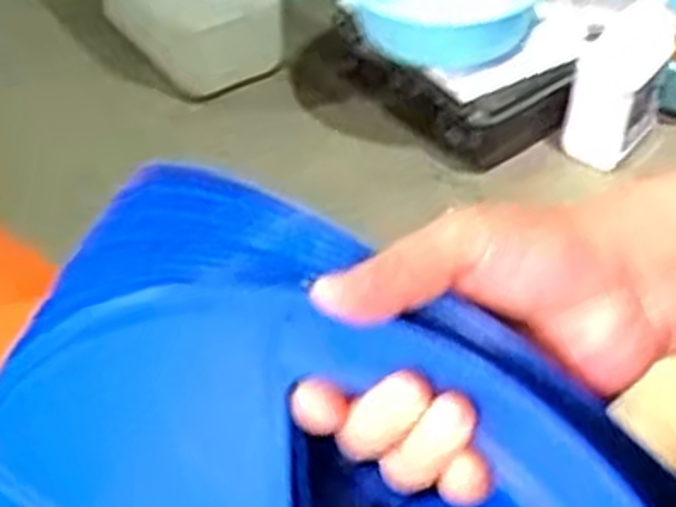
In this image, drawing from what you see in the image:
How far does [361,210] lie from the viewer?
1748 millimetres

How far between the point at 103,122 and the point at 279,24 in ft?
1.053

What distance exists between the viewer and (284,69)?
6.397ft

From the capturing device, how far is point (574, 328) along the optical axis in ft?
1.266

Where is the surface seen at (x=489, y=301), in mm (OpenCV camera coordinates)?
(51, 16, 383)

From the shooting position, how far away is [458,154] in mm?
1776

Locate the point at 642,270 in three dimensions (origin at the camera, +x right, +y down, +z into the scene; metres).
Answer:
(0.105, 0.006, 0.386)

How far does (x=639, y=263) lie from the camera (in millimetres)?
386

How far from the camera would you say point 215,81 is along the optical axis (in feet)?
6.309

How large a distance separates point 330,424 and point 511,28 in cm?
143.3

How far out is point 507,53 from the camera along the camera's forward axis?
174.9cm

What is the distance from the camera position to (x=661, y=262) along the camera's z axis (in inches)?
15.29

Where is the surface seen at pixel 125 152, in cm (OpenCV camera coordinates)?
(-34.4, -16.6, 195.0)

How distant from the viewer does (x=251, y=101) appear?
1.957 m

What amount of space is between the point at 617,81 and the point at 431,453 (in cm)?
147.2
